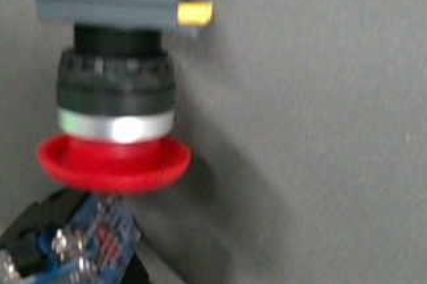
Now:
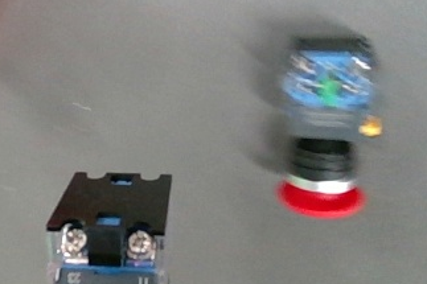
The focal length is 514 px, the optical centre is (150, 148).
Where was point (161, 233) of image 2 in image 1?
moved
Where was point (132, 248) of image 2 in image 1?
moved
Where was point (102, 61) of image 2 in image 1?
out of view
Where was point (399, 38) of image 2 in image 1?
out of view
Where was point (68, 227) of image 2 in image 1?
moved
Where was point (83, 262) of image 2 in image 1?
moved
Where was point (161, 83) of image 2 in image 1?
out of view
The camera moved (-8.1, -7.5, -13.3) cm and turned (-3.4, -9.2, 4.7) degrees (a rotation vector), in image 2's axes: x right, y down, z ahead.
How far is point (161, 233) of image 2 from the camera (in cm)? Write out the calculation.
Same point in image 1: it moved, so can't triangulate
Estimated depth ≈ 12.8 cm
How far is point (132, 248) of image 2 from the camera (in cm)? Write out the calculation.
Same point in image 1: it moved, so can't triangulate
Estimated depth ≈ 12.7 cm
